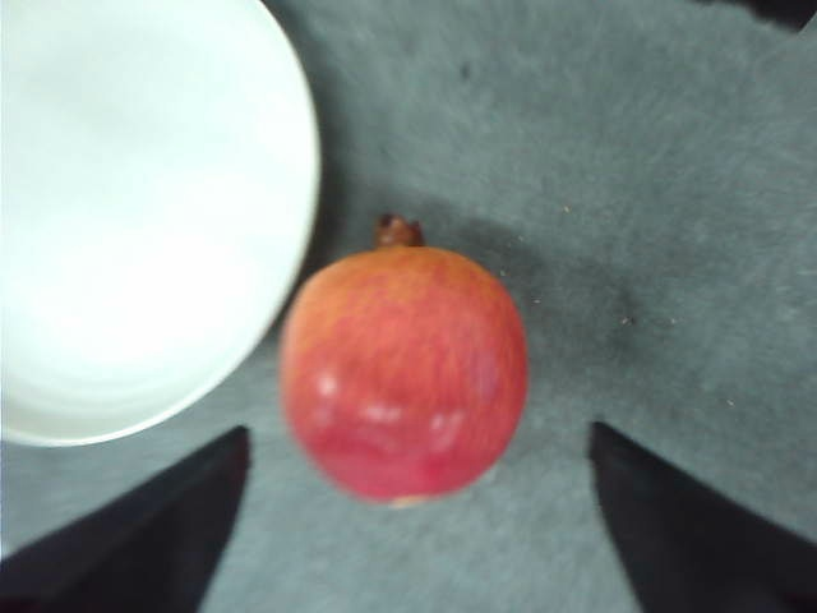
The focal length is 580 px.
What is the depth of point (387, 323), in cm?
14.9
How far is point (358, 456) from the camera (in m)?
0.151
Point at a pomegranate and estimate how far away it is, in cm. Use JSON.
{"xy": [404, 358], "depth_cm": 14.6}
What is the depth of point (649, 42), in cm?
21.0
